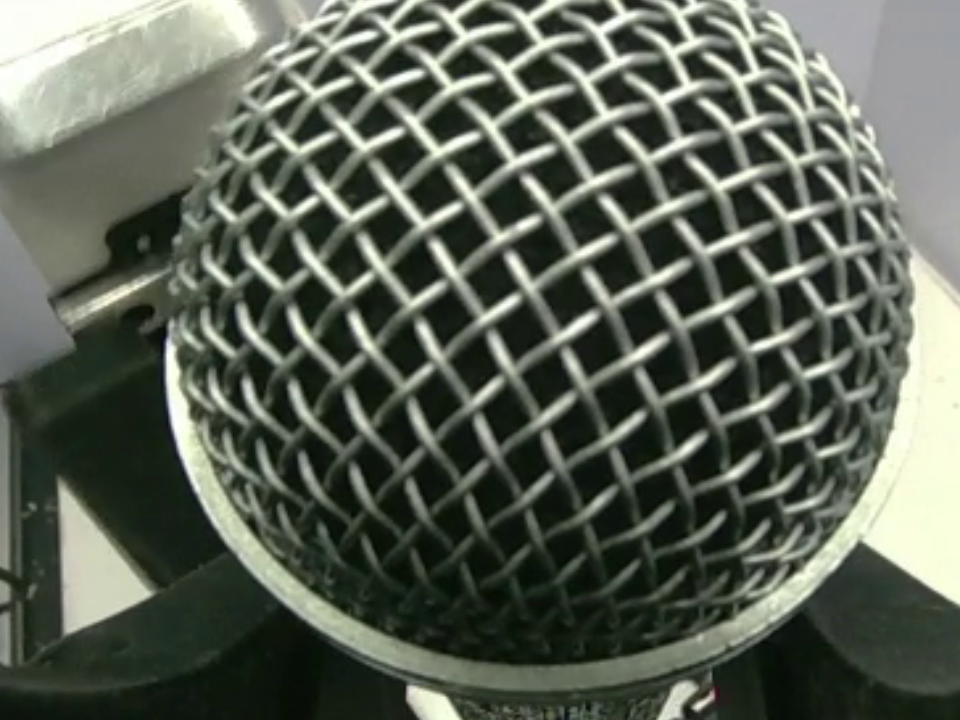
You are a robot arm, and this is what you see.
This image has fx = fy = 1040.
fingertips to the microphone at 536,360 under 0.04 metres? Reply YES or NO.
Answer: NO.
